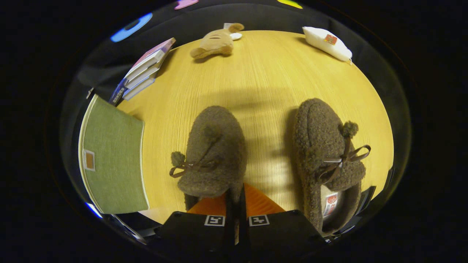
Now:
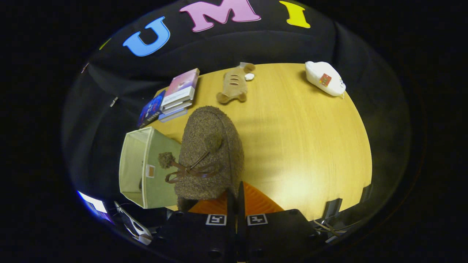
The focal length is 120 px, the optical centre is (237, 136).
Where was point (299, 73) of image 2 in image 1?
[297, 38]
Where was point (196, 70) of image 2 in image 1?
[172, 39]
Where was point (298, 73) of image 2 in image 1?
[295, 38]
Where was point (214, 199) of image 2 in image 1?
on the gripper
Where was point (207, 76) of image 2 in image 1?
[184, 46]
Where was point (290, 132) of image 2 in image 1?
[303, 89]
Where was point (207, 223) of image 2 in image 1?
on the gripper
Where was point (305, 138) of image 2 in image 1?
[327, 99]
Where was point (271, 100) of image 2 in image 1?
[267, 54]
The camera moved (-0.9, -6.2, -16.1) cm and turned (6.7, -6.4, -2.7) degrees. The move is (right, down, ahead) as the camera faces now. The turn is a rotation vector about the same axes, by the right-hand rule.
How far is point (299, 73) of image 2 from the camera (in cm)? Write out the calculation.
In image 1: (297, 38)
Lens distortion: too large to triangulate
Estimated depth ≈ 44.7 cm
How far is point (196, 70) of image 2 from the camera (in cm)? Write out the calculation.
In image 1: (172, 39)
Lens distortion: too large to triangulate
Estimated depth ≈ 51.9 cm
